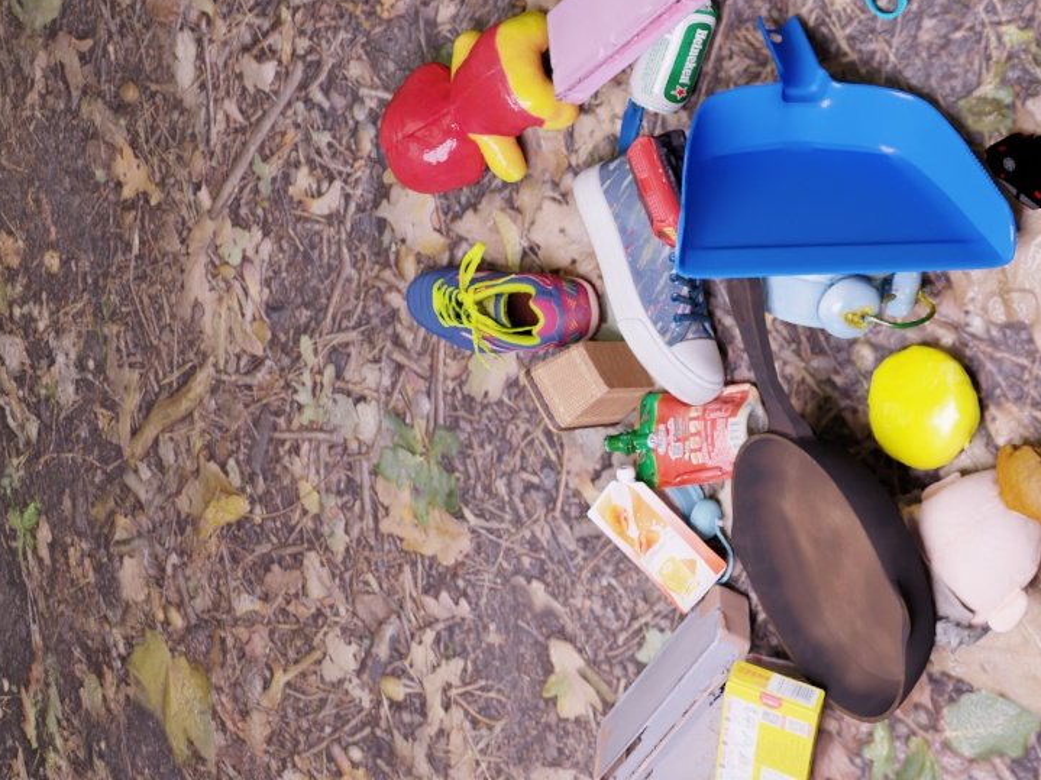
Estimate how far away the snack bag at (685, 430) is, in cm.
113.5
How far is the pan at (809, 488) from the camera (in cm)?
100.3
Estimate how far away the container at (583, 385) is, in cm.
116.6
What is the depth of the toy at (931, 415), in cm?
100.6
